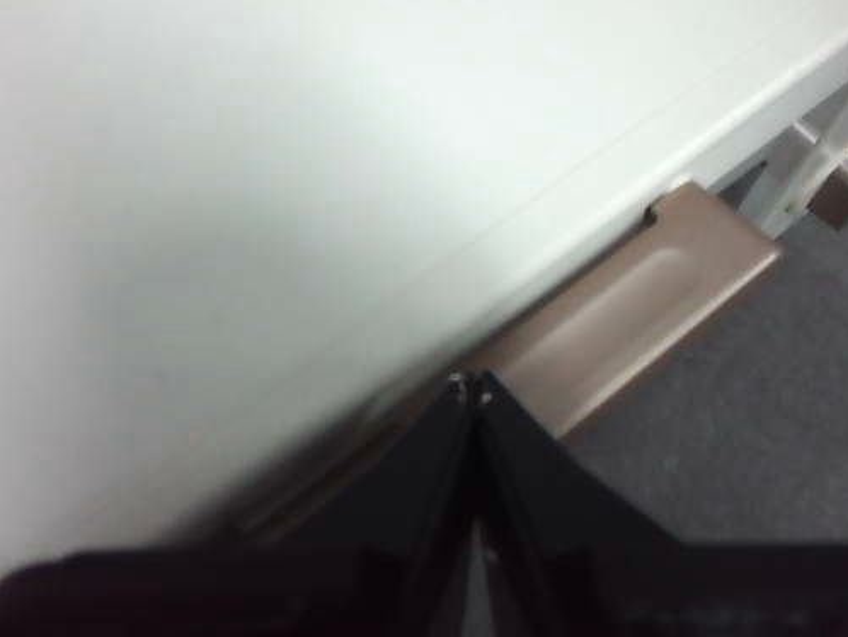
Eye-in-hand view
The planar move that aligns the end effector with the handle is 1.4 inches right and 0.0 inches up.
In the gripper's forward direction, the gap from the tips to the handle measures 1.7 inches.
